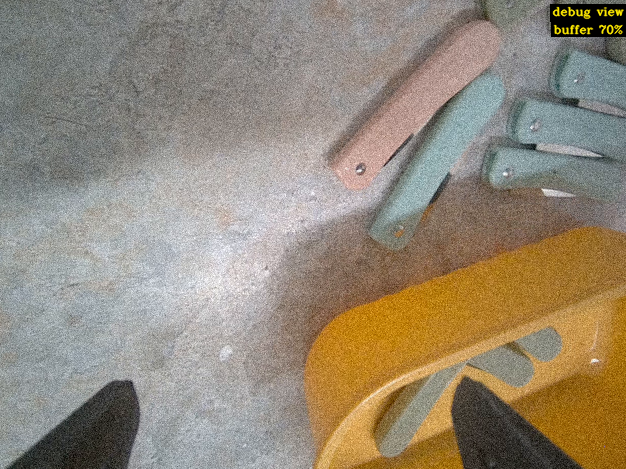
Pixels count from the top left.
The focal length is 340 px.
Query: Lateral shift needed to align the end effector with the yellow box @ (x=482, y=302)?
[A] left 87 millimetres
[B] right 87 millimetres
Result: B
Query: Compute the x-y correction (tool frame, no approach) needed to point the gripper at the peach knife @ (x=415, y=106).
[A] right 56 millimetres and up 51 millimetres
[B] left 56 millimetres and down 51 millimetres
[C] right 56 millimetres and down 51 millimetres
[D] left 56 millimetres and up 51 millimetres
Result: A
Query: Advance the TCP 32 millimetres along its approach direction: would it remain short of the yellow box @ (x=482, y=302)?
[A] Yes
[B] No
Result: A
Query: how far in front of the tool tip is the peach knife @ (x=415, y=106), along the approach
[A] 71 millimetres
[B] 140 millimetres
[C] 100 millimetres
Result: C
